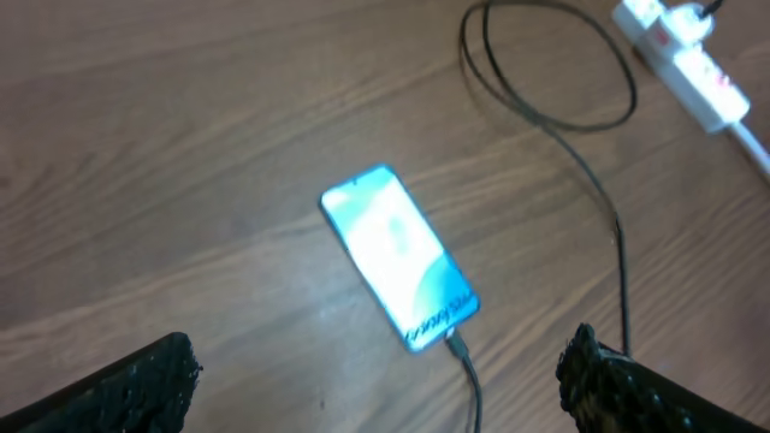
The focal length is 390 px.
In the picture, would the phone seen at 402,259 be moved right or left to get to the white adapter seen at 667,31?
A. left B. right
B.

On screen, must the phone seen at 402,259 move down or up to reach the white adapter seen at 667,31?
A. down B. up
B.

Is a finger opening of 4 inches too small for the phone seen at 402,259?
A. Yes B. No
B.

